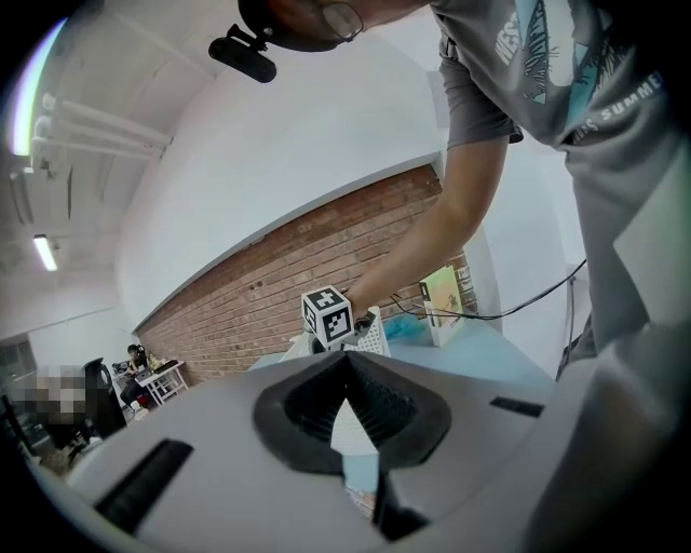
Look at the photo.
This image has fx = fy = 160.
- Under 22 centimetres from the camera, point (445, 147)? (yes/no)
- no
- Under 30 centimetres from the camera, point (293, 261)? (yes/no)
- no
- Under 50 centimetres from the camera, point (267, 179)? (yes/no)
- no
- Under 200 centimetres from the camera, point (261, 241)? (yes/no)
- yes
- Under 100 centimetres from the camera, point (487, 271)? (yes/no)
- yes
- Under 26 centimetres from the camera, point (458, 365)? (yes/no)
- no
